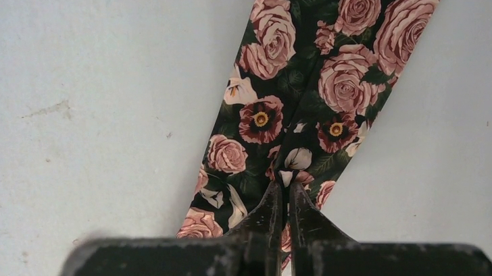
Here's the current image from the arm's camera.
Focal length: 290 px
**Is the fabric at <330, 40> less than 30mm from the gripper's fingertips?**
no

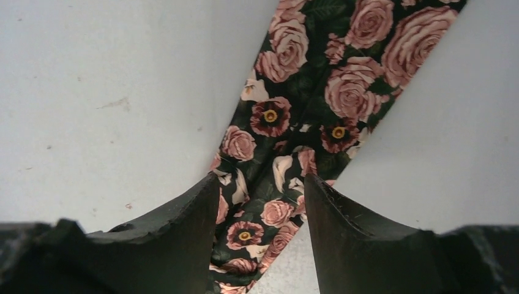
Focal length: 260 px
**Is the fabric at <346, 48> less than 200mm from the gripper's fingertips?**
yes

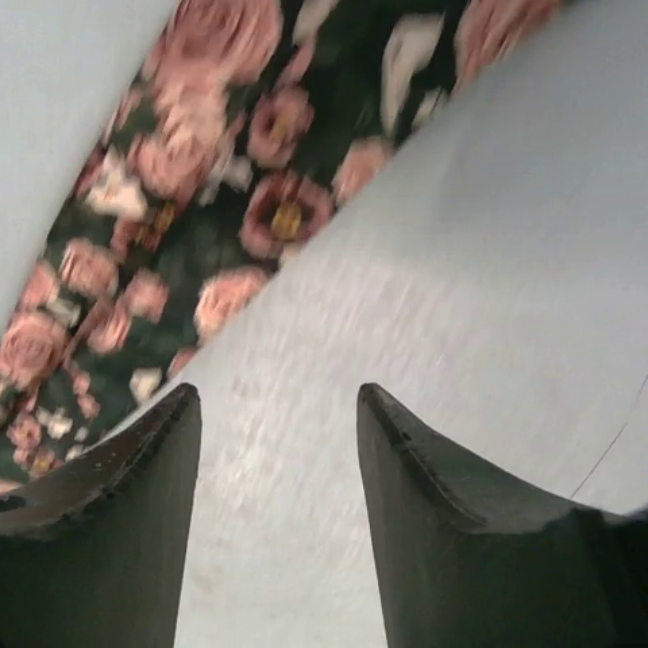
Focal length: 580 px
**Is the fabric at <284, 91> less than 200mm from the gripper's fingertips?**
yes

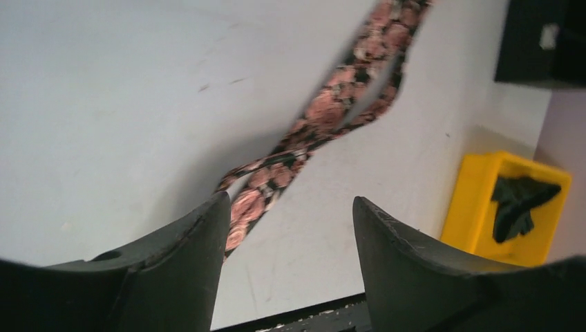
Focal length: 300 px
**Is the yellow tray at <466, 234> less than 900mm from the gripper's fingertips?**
yes

